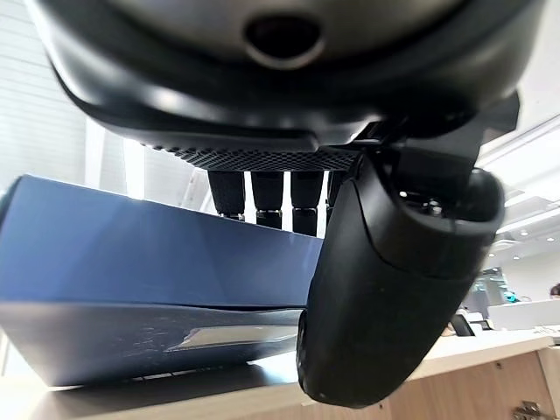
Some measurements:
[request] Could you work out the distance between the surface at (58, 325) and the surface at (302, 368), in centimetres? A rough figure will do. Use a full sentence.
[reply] The segment joining the surface at (58, 325) and the surface at (302, 368) has a length of 9 centimetres.
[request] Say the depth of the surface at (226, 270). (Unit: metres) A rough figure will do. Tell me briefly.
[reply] The surface at (226, 270) sits 0.11 metres from the camera.
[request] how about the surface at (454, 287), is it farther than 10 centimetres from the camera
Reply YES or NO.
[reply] NO.
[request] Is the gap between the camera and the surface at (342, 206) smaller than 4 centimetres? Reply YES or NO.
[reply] NO.
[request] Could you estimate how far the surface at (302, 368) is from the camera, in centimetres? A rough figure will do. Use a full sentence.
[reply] Seen from the camera, the surface at (302, 368) lies at a depth of 10 centimetres.
